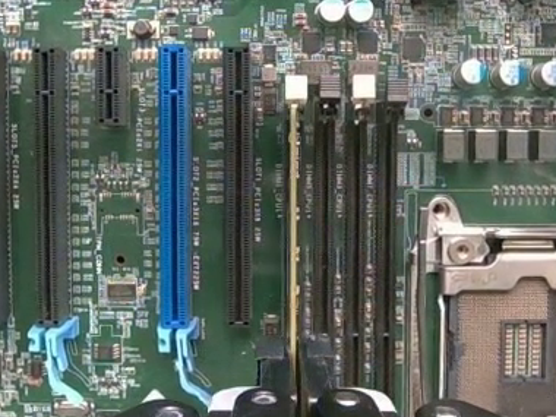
### What distance separates the empty CPU socket at pixel [524, 338] from the camera in cm? Answer in a sentence.
Its depth is about 19.7 cm.

### How far is the motherboard at pixel [122, 10] from where the picture was taken in cm? Tell me briefly.
Somewhere near 18.5 cm.

### What is the depth value of the spot at pixel [280, 114] in cm? Tell me briefly.
Maybe 18.9 cm.

### I want to know how far the spot at pixel [34, 267] is from the camera. I need it in cm. Answer in a sentence.
Its depth is about 19.4 cm.

### Estimate, in the real 3D scene, the distance from the empty CPU socket at pixel [524, 338] to the spot at pixel [31, 310]. I need it in cm. Tell me briefly.
Looks like 16.6 cm.

